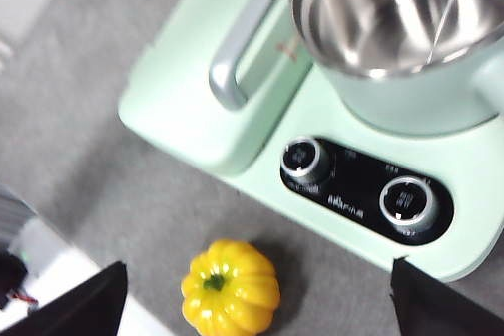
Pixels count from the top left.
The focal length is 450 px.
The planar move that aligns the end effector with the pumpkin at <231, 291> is 2.1 cm left and 14.5 cm down.
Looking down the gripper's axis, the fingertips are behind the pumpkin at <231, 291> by 18.7 cm.
